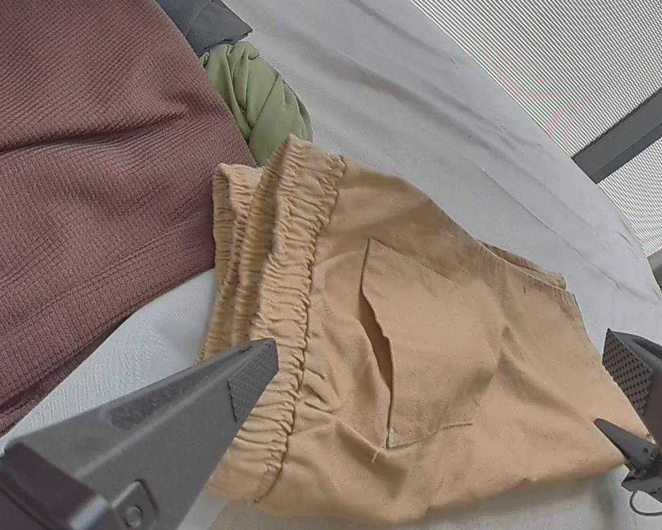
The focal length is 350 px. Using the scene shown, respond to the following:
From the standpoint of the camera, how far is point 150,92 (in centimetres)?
17.7

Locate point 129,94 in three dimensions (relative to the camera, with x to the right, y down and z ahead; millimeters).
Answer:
(-111, -80, 165)

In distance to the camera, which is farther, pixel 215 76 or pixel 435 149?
pixel 435 149

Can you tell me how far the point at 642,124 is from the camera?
94.1cm

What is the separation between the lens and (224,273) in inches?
6.77

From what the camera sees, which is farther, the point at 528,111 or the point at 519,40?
the point at 528,111

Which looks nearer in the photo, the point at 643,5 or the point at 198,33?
the point at 198,33

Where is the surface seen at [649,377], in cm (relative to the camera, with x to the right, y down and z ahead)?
(7.1, 3.3, 6.2)

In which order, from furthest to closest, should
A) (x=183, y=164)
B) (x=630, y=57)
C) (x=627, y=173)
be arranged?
(x=627, y=173)
(x=630, y=57)
(x=183, y=164)

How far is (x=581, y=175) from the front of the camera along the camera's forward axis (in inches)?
40.33

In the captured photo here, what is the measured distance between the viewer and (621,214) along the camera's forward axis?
1.185 m

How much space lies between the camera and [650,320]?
26.67 inches

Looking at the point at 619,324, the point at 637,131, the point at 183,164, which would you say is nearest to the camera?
the point at 183,164

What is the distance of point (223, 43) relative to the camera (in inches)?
8.82

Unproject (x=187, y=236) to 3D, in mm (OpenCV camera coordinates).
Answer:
(-71, -12, 175)

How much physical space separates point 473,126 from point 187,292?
0.564m

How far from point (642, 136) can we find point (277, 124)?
1466 millimetres

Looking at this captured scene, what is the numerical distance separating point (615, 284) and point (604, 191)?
2.802 feet

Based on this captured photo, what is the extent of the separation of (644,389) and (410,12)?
0.951m

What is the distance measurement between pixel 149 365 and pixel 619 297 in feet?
2.719

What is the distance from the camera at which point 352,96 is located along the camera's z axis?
37.1 centimetres

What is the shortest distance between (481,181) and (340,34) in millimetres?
295

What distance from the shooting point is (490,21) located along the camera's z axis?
88.5cm
